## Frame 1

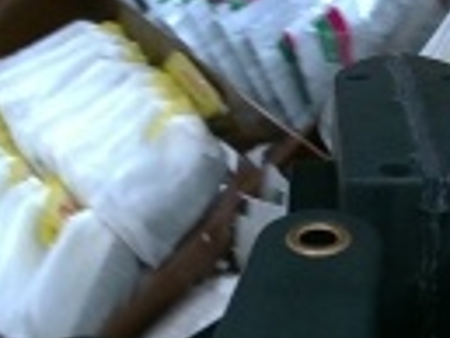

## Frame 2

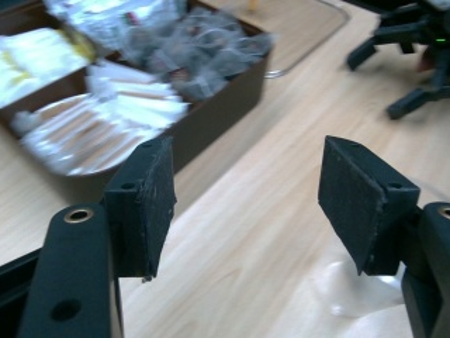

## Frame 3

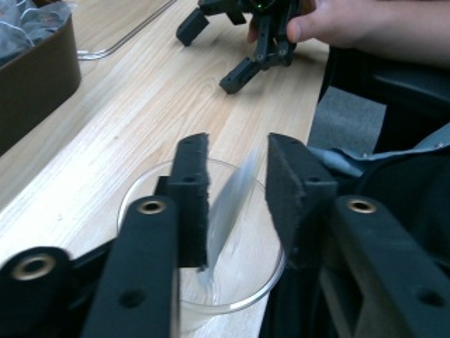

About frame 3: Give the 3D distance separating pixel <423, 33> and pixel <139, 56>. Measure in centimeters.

32.1 centimeters

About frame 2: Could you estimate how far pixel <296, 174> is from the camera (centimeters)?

29.0 centimeters

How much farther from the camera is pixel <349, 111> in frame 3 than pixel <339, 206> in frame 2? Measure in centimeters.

128.8 centimeters

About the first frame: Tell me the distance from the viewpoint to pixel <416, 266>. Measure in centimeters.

8.6 centimeters

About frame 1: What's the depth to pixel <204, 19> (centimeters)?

30.5 centimeters

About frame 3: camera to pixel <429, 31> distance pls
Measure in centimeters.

34.9 centimeters

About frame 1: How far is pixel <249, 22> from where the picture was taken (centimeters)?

29.7 centimeters

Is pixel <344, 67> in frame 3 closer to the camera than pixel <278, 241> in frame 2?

no

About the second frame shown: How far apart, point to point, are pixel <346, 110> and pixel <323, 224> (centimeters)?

15.5 centimeters

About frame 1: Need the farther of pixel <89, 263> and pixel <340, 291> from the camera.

pixel <89, 263>

